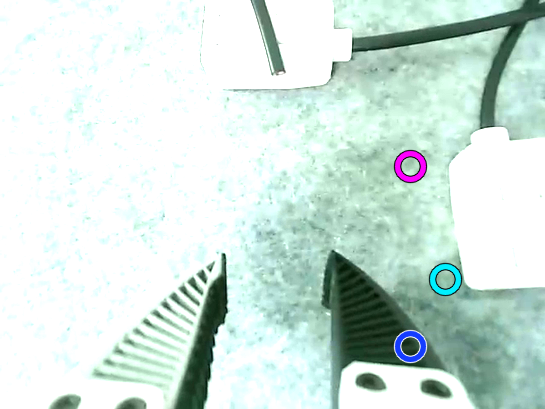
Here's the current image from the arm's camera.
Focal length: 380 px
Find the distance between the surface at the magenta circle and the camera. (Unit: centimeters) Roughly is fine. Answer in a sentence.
It's 15 centimeters away.
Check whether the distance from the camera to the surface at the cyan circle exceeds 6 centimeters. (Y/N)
Y
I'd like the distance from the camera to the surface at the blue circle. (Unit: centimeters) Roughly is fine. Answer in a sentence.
The surface at the blue circle sits about 8 centimeters away.
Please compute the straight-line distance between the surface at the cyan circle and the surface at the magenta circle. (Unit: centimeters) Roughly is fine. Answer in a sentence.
They're about 5 centimeters apart.
